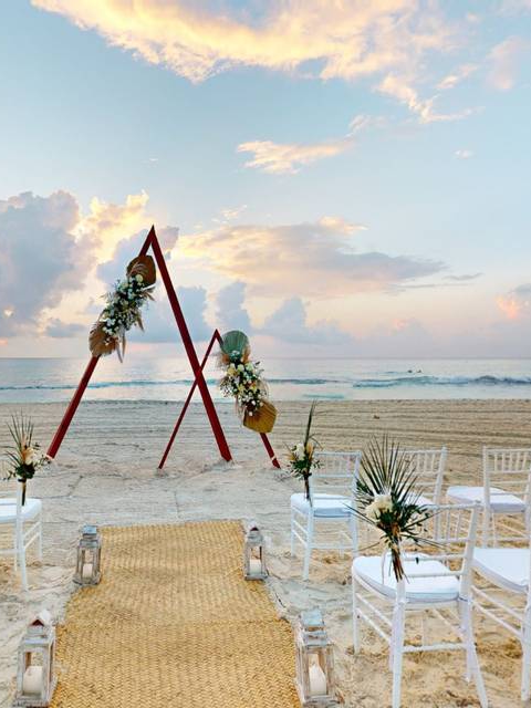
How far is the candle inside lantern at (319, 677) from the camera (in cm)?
286.1
